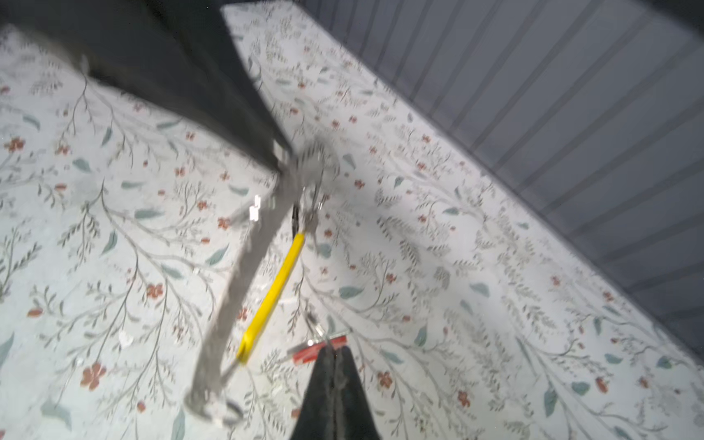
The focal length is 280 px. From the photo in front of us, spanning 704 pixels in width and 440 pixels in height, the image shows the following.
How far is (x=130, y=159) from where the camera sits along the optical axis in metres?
0.332

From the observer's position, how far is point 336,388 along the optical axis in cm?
7.5

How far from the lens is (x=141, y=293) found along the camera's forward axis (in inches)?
10.55

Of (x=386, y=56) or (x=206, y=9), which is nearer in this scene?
(x=206, y=9)

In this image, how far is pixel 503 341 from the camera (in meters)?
0.367

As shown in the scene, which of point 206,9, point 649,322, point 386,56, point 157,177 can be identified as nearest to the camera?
point 206,9

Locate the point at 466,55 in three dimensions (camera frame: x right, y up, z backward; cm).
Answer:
(20.7, 28.3, -50.6)

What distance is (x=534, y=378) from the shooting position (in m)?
0.355

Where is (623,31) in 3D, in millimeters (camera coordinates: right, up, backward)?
(351, 230, -369)

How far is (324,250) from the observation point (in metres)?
0.353

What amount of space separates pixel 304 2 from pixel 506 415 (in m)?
0.888

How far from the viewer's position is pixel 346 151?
45.4 cm

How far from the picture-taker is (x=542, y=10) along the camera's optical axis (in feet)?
1.341

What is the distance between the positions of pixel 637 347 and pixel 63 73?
0.902 meters

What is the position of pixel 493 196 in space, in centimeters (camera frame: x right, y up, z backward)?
(24.8, 4.0, -50.5)

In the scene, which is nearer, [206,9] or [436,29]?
[206,9]

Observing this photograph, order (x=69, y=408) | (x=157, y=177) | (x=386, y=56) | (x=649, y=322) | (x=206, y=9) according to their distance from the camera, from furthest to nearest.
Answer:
(x=386, y=56) → (x=649, y=322) → (x=157, y=177) → (x=69, y=408) → (x=206, y=9)

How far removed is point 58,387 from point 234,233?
0.185 m

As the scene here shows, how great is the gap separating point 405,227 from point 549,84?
0.316 meters

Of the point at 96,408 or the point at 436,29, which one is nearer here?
the point at 96,408

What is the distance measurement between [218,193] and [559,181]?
0.553m

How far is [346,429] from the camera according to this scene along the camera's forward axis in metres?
0.063

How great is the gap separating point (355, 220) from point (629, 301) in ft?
1.499
